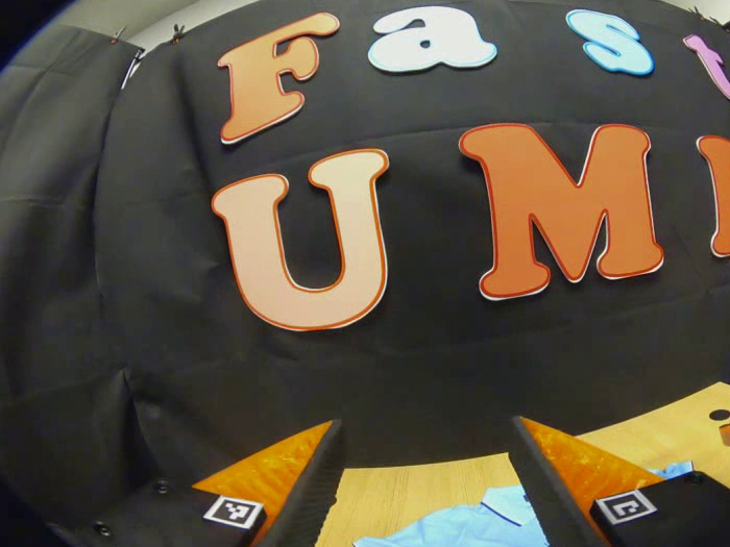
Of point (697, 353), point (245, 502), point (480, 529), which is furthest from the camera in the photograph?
point (697, 353)

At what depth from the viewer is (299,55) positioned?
54.1 centimetres

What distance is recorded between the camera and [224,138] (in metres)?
0.59

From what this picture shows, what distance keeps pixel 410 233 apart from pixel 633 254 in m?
0.41

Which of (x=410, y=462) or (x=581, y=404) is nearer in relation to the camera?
(x=581, y=404)

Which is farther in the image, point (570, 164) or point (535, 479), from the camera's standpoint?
point (570, 164)

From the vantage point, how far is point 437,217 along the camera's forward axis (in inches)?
20.55

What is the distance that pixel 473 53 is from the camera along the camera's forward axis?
465 millimetres

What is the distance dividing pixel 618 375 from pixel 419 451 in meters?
0.44

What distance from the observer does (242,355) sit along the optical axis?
62.7 centimetres

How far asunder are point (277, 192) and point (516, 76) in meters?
0.49

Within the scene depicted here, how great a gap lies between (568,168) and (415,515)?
0.74 meters

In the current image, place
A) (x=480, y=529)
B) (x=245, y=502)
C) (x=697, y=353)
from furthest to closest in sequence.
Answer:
1. (x=697, y=353)
2. (x=480, y=529)
3. (x=245, y=502)

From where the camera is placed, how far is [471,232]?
0.51m

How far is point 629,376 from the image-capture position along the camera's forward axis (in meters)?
0.47

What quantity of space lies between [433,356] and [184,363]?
1.658 ft

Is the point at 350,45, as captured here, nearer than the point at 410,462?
Yes

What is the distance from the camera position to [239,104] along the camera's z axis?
580 mm

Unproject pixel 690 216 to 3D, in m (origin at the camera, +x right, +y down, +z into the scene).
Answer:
(0.626, -0.142, 0.409)

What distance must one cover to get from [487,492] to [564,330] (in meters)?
0.37

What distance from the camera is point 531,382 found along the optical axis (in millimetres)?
524

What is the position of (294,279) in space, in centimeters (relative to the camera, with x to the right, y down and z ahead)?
(-12.6, 1.2, 58.5)

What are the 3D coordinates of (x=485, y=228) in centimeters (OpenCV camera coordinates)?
(19.2, -8.4, 50.7)
